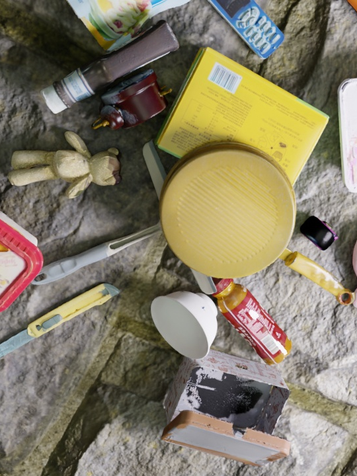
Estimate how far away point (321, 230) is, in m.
0.952
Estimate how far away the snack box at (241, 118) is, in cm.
89.4
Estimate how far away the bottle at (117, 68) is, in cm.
82.7
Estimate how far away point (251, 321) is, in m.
0.955
